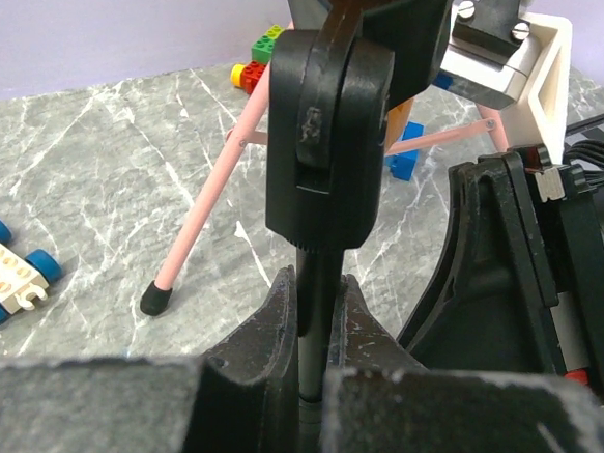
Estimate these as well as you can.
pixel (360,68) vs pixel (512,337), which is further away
Pixel (512,337) is the farther one.
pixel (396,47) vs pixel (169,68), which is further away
Pixel (169,68) is the farther one.
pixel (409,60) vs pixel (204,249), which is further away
Pixel (204,249) is the farther one.
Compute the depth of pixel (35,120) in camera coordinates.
It's roughly 51.9 cm from the lens.
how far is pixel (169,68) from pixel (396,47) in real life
Close to 56.3 cm.
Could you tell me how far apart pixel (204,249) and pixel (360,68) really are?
Looks like 35.6 cm.
